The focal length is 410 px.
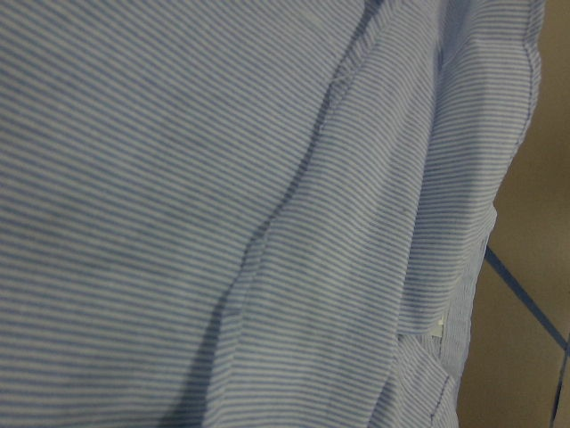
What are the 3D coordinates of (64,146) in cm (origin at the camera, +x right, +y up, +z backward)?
(-5.9, 1.8, -11.0)

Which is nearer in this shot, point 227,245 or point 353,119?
point 227,245

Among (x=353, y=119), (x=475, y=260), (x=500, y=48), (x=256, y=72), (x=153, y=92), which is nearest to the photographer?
(x=153, y=92)

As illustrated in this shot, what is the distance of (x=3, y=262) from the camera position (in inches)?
3.98

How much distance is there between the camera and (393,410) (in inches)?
7.41

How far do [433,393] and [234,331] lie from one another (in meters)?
0.15

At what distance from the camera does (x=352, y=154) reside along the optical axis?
0.17 m

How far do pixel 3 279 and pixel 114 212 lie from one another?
0.03 metres

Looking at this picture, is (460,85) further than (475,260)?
No

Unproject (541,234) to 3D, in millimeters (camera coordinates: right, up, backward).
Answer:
(226, -20, -364)

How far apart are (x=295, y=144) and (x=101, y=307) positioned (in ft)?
0.29

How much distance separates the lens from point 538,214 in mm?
357

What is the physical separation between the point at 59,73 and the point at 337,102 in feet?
0.34

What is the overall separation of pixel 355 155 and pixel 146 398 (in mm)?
119

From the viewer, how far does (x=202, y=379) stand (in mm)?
138

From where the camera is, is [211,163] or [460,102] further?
[460,102]

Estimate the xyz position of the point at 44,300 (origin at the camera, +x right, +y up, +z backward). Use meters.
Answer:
(-0.063, -0.023, -0.107)

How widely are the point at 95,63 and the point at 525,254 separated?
347mm

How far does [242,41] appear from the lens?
14.6 cm

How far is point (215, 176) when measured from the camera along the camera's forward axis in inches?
5.51

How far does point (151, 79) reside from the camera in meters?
0.12

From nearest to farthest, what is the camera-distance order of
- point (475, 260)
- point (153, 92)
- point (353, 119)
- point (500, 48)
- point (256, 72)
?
point (153, 92), point (256, 72), point (353, 119), point (500, 48), point (475, 260)

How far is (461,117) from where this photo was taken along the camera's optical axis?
20.5cm
